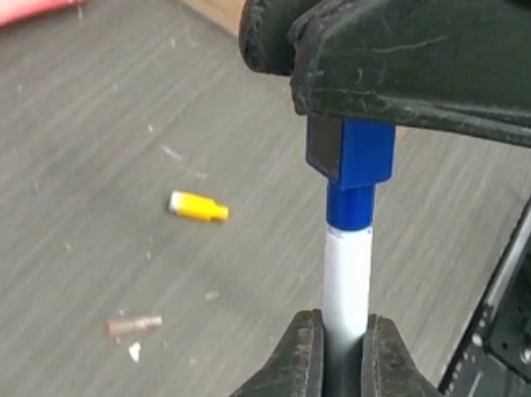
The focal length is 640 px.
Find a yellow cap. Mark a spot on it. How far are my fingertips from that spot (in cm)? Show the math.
Where the fingertips would meet: pixel (337, 327), depth ~ 14.9 cm
Yellow cap: pixel (185, 203), depth ~ 45.1 cm
Ahead = object depth - fingertip depth = 45.1 - 14.9 = 30.2 cm
Right of the fingertips ~ -11.2 cm
Down from the fingertips ~ -5.3 cm
Straight-line distance = sqrt(ahead**2 + right**2 + down**2) = sqrt(30.2**2 + (-11.2)**2 + (-5.3)**2) = 32.6 cm
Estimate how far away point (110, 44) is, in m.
0.491
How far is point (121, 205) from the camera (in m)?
0.442
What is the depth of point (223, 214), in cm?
46.4
